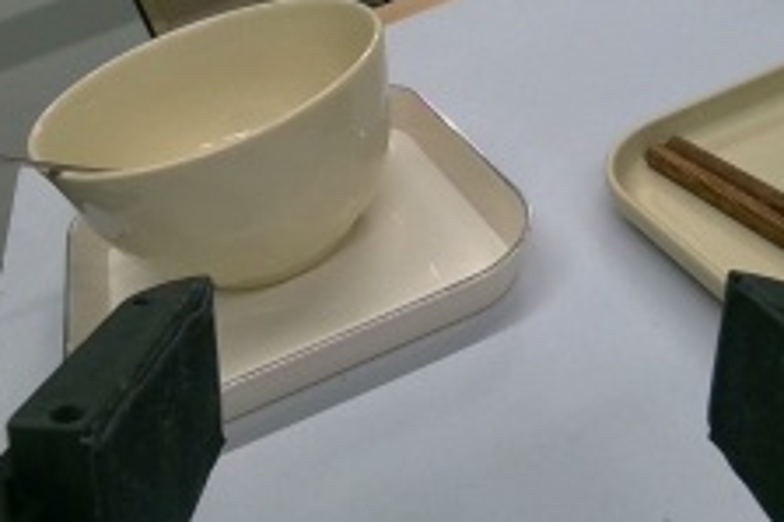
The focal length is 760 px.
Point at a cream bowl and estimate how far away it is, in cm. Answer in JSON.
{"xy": [169, 110], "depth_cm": 29.6}
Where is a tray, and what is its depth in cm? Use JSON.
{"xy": [421, 268], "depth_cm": 25.1}
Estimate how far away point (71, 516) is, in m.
0.068
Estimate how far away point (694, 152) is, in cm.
24.9
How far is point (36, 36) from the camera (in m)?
1.276
